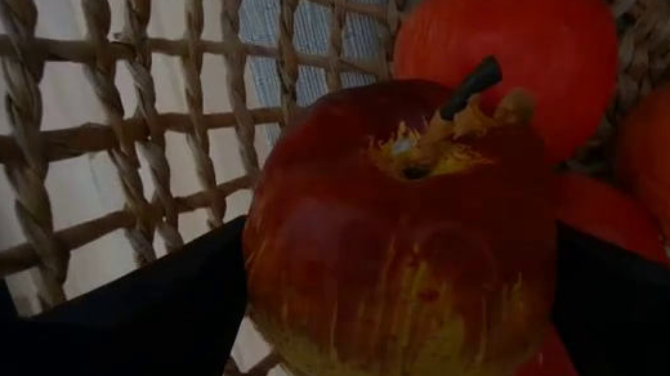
* **three-part end effector move to the fruit at [534, 21]:** Right by 1.7 inches; up by 2.1 inches; forward by 1.6 inches.
* **the red apple at [402, 258] from gripper fingertips:** 1.1 inches.
